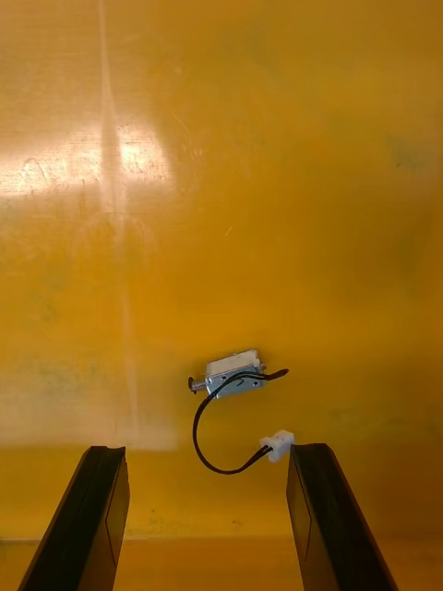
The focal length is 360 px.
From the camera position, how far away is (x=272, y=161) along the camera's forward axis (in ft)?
0.392

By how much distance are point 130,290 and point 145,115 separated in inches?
2.33

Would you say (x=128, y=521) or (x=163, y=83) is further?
(x=128, y=521)

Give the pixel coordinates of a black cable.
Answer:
(197, 443)

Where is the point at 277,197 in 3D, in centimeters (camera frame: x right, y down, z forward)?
(2.2, -3.0, 12.3)

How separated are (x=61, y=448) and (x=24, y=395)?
0.028m

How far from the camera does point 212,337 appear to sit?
138 millimetres

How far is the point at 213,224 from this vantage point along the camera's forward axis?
12.5 centimetres

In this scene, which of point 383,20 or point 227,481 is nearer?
point 383,20

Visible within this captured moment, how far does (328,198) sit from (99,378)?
109mm

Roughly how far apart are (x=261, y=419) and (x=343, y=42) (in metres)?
0.136

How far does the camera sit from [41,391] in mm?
145

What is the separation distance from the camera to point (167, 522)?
16.4 cm

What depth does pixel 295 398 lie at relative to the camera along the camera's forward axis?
0.476 ft

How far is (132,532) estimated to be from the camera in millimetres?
166

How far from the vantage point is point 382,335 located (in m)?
0.137

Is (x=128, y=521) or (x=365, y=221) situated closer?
(x=365, y=221)

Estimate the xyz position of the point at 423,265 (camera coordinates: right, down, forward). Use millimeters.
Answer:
(75, -8, 129)
